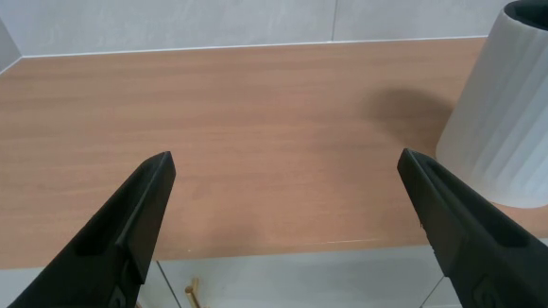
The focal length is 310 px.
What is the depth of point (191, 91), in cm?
60.5
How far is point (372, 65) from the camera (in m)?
0.684
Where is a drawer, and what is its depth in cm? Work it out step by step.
Location: (362, 289)
Endpoints: (179, 300), (434, 285)
Apparent span = sqrt((434 - 179)^2 + (300 - 285)^2) = 255 px
Real span ≈ 39.0 cm
Distance = focal length * real span / apparent span = 310 * 39.0 / 255 = 47.4 cm
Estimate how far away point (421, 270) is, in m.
0.423
